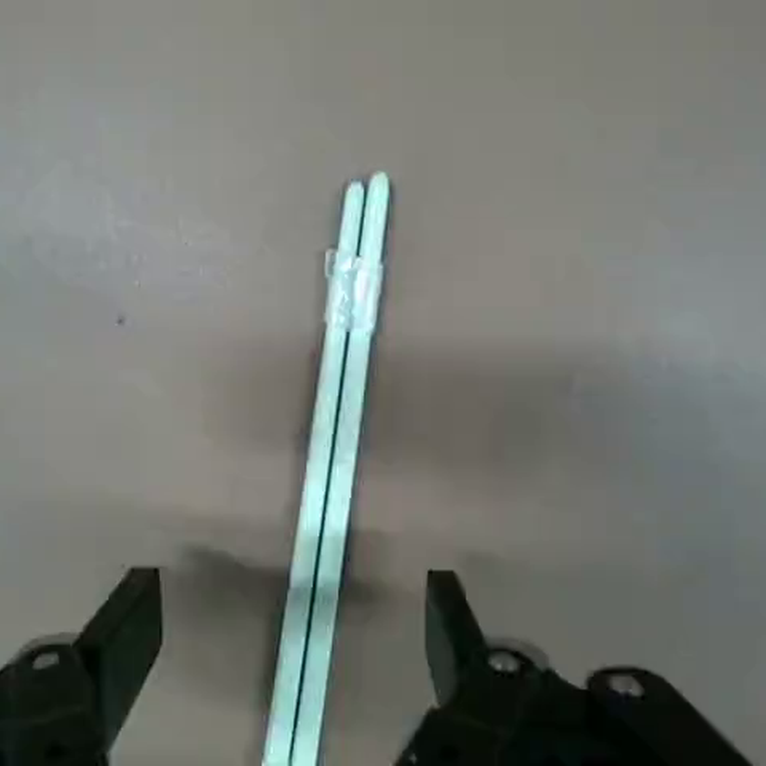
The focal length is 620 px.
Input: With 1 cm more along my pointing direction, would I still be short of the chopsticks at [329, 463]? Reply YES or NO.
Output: YES
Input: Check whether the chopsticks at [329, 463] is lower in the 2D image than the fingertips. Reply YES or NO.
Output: NO.
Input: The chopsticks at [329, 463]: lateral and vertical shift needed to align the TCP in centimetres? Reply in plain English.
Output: Needs 0.8 cm right and 2.8 cm up to point at the chopsticks at [329, 463].
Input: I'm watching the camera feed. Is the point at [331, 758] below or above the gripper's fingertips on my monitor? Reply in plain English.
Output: The point at [331, 758] appears below the gripper's fingertips in the picture.
